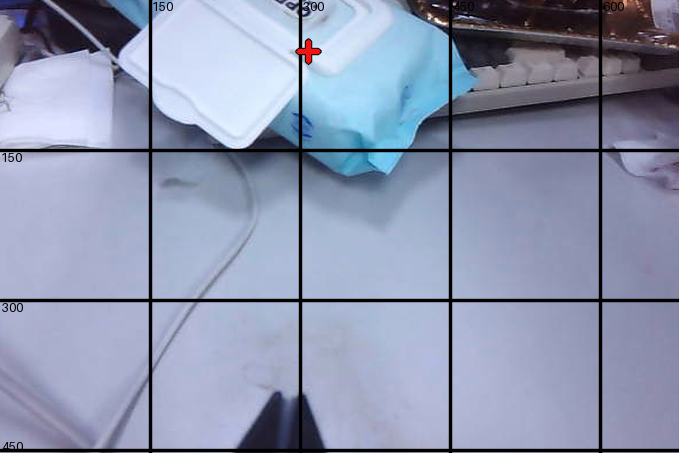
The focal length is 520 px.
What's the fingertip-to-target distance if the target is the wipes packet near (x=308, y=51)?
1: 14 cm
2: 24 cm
2
